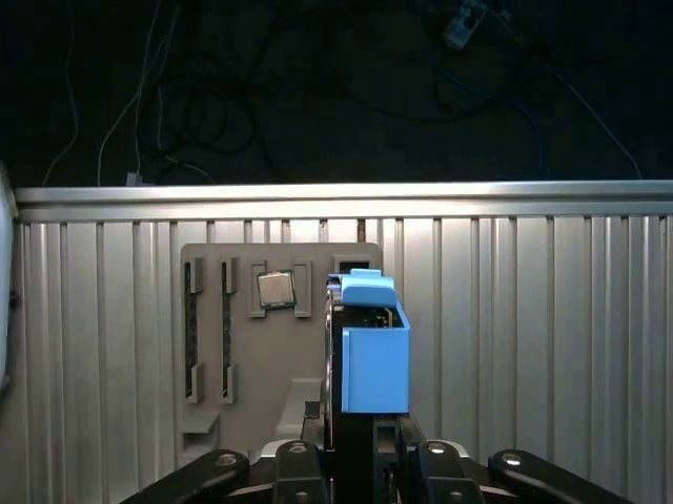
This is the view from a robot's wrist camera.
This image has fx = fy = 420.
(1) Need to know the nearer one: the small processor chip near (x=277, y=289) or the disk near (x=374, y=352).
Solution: I'd say the disk.
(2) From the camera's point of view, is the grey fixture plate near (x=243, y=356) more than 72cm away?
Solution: No.
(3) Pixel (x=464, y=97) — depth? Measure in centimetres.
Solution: 126.7cm from the camera.
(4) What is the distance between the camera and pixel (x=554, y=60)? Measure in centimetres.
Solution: The camera is 127.1cm from pixel (x=554, y=60).
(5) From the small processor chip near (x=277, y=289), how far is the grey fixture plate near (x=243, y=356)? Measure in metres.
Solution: Around 0.080m.
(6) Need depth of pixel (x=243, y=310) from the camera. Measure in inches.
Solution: 16.8in from the camera.
